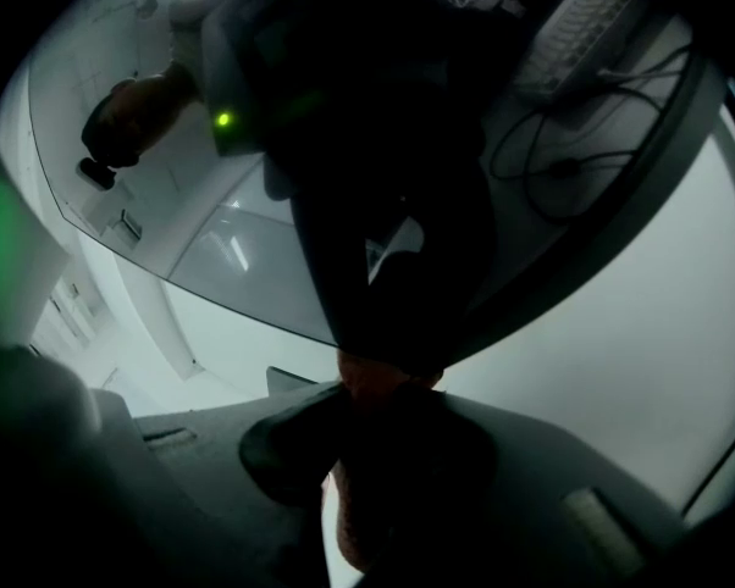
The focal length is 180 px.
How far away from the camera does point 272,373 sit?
1.223 feet

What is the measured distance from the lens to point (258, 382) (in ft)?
2.990

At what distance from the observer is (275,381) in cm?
38.3

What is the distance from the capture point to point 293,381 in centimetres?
37.5

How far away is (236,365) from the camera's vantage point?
85.7 centimetres

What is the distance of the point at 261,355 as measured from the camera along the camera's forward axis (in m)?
0.747
